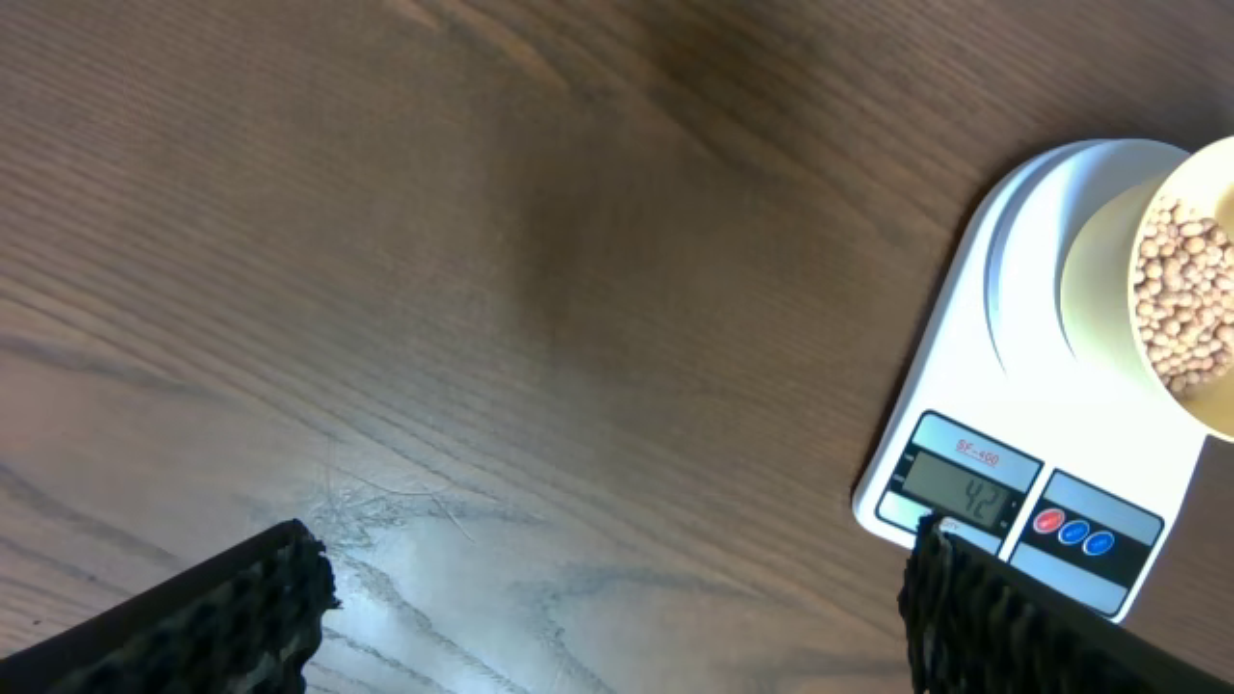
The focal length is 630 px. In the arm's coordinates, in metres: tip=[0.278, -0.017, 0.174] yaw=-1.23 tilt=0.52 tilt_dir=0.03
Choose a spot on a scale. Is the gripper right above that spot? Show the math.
Scale: pixel (1030, 450)
Going straight down, the gripper lands at: (547, 441)
Error right in the picture ≈ 0.219 m
Error up in the picture ≈ -0.004 m
Picture right, in the arm's axes = (cos(yaw), sin(yaw)) = (cos(-1.23), sin(-1.23)) = (0.334, -0.942)
Picture up, in the arm's axes = (-sin(yaw), cos(yaw)) = (0.942, 0.334)
Move = error right × picture right + error up × picture up = 0.219 × (0.334, -0.942) + (-0.004) × (0.942, 0.334) = (0.069, -0.208) m
Goal = tip + move = (0.278, -0.017) + (0.069, -0.208) = (0.347, -0.225) m
Length of the move = √(0.069² + (-0.208)²) = 0.219 m
Lined up (within 0.02 m)? 0.219 ≥ 0.02, so no
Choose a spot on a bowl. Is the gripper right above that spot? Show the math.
Bowl: pixel (1099, 299)
Going straight down, the gripper lands at: (547, 441)
Error right in the picture ≈ 0.207 m
Error up in the picture ≈ 0.060 m
Picture right, in the arm's axes = (cos(yaw), sin(yaw)) = (cos(-1.23), sin(-1.23)) = (0.334, -0.942)
Picture up, in the arm's axes = (-sin(yaw), cos(yaw)) = (0.942, 0.334)
Move = error right × picture right + error up × picture up = 0.207 × (0.334, -0.942) + 0.060 × (0.942, 0.334) = (0.126, -0.175) m
Goal = tip + move = (0.278, -0.017) + (0.126, -0.175) = (0.404, -0.192) m
Length of the move = √(0.126² + (-0.175)²) = 0.216 m
Lined up (within 0.02 m)? 0.216 ≥ 0.02, so no
